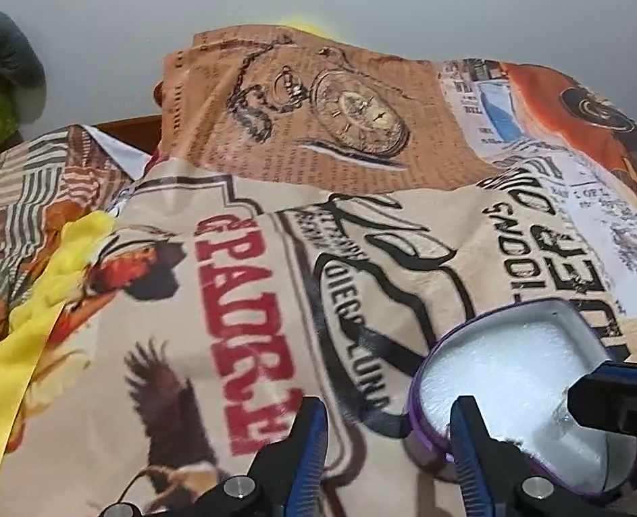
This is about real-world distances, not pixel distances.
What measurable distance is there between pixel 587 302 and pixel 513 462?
0.181 meters

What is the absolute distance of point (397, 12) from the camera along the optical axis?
1.124 m

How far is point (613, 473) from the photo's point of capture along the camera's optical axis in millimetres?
115

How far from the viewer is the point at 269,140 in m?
0.404

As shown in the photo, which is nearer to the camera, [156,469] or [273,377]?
[156,469]

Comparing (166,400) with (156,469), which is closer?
(156,469)

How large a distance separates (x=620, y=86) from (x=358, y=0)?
1.062m

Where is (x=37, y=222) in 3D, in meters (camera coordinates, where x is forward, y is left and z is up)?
(0.609, 0.500, 0.077)

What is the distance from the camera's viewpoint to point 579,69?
1.201 metres

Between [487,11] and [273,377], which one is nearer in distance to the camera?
[273,377]

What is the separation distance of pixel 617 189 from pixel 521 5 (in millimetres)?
1104

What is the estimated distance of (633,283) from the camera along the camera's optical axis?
8.70 inches

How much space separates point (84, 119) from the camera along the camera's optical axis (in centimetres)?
126.8

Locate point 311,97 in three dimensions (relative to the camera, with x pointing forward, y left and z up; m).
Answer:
(0.446, 0.013, 0.182)

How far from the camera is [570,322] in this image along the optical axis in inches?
6.75

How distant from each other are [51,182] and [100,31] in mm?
745

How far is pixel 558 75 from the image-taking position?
61.1 centimetres

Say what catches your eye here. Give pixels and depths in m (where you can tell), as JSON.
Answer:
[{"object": "yellow cloth", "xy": [11, 356]}, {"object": "printed bedspread", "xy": [227, 302], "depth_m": 0.194}]
